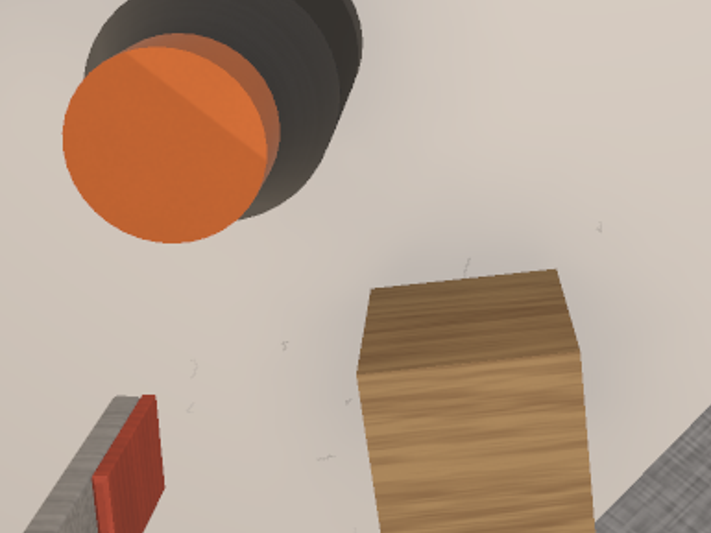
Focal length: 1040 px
Question: How much left-right adjustment before the fingers are lined up with the bottle?
Answer: 4.2 centimeters to the left.

Question: What's the along-axis gap between the gripper tips and the bottle?
Answer: 3.8 centimeters.

Question: Which direction, left or right, aligns the end effector with the spot at (617, 24)?
Answer: Right.

Question: Relative to the gripper, how far over to the left or right is the cube?
Answer: 0.3 centimeters to the left.

Question: Report fingertip-to-spot at (174, 0) range.
Answer: 9.3 centimeters.

Question: Along the approach axis only, how far from the fingertips to the spot at (617, 24)?
Answer: 13.9 centimeters.

Question: If the end effector travels 5 centimeters straight along where it's pointed, does it stop short of the cube? (yes/no)
Answer: Yes.

